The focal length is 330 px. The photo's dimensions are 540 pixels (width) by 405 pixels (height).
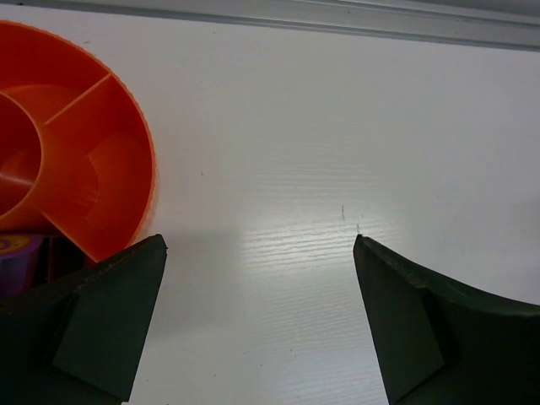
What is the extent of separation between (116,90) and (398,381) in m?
0.191

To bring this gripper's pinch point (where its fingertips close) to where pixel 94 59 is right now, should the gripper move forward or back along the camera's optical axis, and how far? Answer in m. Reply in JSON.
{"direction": "forward", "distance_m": 0.021}

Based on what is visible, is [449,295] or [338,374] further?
[338,374]

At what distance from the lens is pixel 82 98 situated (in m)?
0.167

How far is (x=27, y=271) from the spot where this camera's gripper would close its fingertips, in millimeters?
112

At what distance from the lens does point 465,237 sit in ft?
1.119

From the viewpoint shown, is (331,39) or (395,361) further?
(331,39)

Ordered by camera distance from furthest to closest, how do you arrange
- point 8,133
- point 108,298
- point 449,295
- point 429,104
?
1. point 429,104
2. point 8,133
3. point 108,298
4. point 449,295

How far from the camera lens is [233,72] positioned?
0.292 m

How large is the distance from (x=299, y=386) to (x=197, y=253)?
0.142 metres

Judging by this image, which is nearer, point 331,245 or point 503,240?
point 331,245

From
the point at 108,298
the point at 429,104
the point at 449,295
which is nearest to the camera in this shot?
the point at 449,295

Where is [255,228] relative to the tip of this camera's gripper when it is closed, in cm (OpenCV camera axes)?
(-0.9, 0.3, 13.4)

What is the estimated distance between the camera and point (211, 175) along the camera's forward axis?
0.278 meters

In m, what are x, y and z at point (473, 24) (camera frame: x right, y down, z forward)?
(0.234, -0.208, 0.382)

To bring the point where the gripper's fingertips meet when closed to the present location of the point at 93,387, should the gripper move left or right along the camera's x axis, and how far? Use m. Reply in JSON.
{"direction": "left", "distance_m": 0.043}

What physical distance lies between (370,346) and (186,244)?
19.0 cm

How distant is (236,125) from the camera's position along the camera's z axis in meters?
0.288

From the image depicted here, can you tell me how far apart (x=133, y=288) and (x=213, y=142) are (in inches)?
7.22

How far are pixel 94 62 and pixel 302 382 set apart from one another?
279 mm

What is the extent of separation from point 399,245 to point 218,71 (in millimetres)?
233

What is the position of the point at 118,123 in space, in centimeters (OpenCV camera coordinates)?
(-10.4, -5.4, 22.2)

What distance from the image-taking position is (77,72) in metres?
0.191

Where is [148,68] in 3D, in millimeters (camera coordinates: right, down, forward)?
(-103, -111, 273)

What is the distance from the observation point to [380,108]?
0.330 meters

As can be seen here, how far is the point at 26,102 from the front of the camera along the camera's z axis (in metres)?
0.215

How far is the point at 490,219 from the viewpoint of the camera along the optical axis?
352 mm
